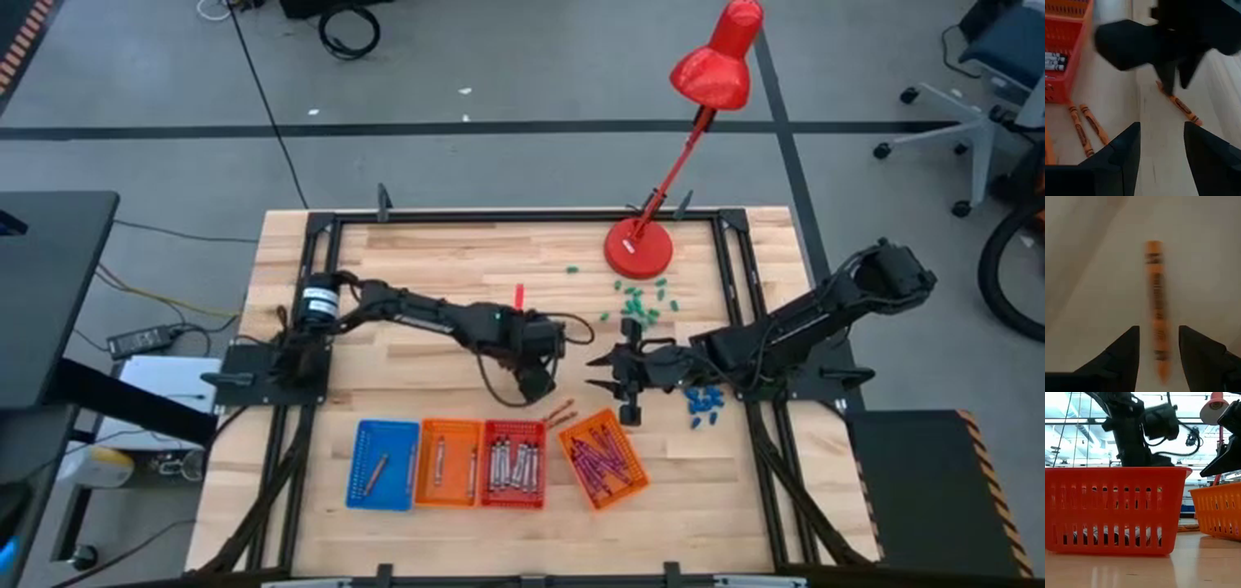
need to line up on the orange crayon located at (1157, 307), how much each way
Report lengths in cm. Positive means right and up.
-0.3, +0.9
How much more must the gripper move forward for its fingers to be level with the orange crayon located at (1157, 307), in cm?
2.3
